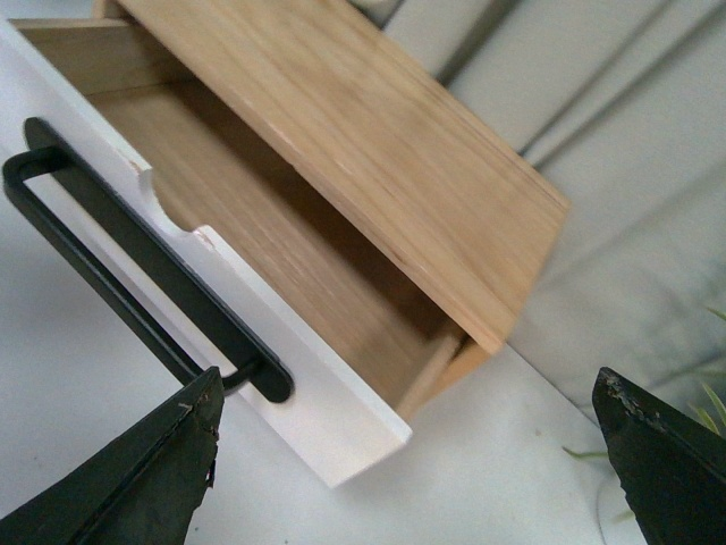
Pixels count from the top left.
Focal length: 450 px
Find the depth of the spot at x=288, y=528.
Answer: about 34.0 centimetres
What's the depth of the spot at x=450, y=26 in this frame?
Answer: about 44.3 centimetres
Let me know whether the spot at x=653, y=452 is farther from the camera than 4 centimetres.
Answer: yes
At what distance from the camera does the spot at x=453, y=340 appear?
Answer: about 28.0 centimetres
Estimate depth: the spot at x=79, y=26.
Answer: about 28.8 centimetres
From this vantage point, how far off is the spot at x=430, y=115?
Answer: about 41.3 centimetres
